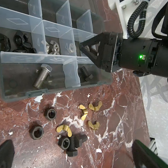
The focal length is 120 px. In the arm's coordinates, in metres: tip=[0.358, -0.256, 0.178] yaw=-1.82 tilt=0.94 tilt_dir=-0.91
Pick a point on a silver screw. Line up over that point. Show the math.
Silver screw: pixel (42, 77)
Spot straight below the gripper: (15, 126)
Error right in the picture ≈ 0.039 m
Error up in the picture ≈ 0.090 m
Picture right, in the arm's axes = (cos(yaw), sin(yaw)) = (cos(-1.82), sin(-1.82)) = (-0.247, -0.969)
Picture up, in the arm's axes = (-sin(yaw), cos(yaw)) = (0.969, -0.247)
Move = error right × picture right + error up × picture up = 0.039 × (-0.247, -0.969) + 0.090 × (0.969, -0.247) = (0.078, -0.060) m
New position = tip + move = (0.358, -0.256) + (0.078, -0.060) = (0.436, -0.316) m
Distance to move = √(0.078² + (-0.060)²) = 0.098 m
Lined up already (within 0.02 m)? 0.098 ≥ 0.02, so no
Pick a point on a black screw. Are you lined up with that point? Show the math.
Black screw: pixel (85, 74)
Spot straight below the gripper: (15, 126)
Error right in the picture ≈ 0.170 m
Error up in the picture ≈ 0.121 m
Picture right, in the arm's axes = (cos(yaw), sin(yaw)) = (cos(-1.82), sin(-1.82)) = (-0.247, -0.969)
Picture up, in the arm's axes = (-sin(yaw), cos(yaw)) = (0.969, -0.247)
Move = error right × picture right + error up × picture up = 0.170 × (-0.247, -0.969) + 0.121 × (0.969, -0.247) = (0.075, -0.195) m
New position = tip + move = (0.358, -0.256) + (0.075, -0.195) = (0.433, -0.451) m
Distance to move = √(0.075² + (-0.195)²) = 0.209 m
Lined up (within 0.02 m)? 0.209 ≥ 0.02, so no
